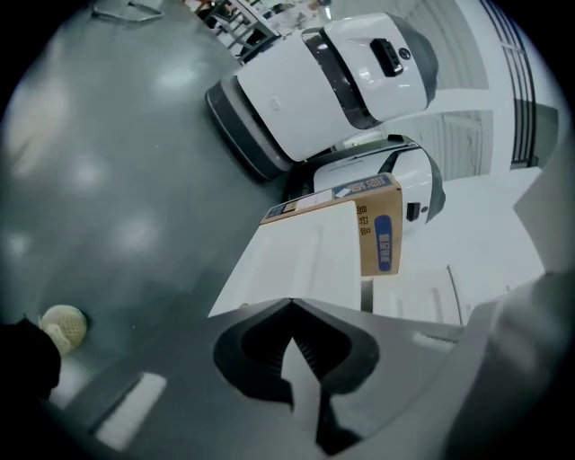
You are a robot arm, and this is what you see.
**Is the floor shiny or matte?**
It's shiny

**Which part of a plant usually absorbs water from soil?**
The roots usually absorb water from the soil.

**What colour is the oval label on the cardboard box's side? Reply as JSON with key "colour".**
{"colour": "blue"}

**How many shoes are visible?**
Just one

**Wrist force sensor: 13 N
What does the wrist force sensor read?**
The wrist force sensor reads 13 N.

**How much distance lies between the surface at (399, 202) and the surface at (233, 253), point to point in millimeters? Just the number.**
683

